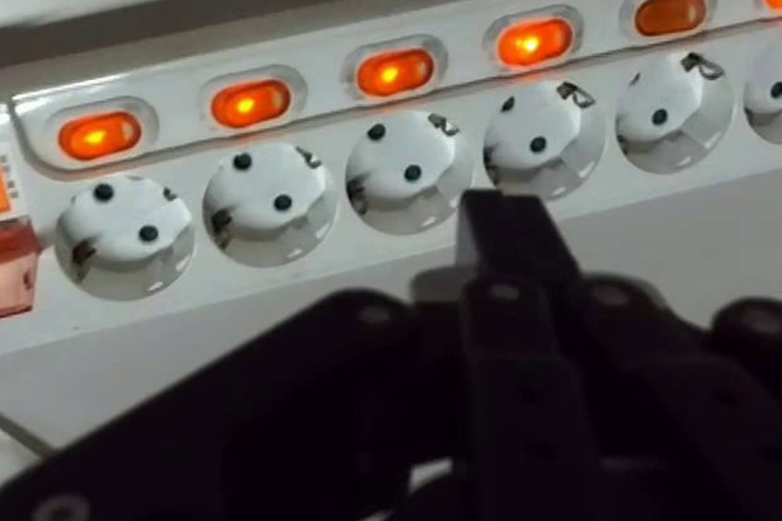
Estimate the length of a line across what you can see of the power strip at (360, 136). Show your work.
Physical size ≈ 7.8 cm
Opposite edges: (332, 5), (387, 260)
Size in pixels = √((387 - 332)² + (260 - 5)²) = 261 px
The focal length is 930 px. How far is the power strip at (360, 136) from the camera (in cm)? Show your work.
Distance = focal length × physical size / size in pixels = 930 × 7.8 / 261 = 27.8 cm
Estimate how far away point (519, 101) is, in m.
0.280
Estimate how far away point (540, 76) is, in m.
0.273
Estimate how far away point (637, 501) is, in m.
0.091
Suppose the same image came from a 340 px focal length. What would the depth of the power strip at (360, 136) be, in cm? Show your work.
Distance = focal length × physical size / size in pixels = 340 × 7.8 / 261 = 10.2 cm
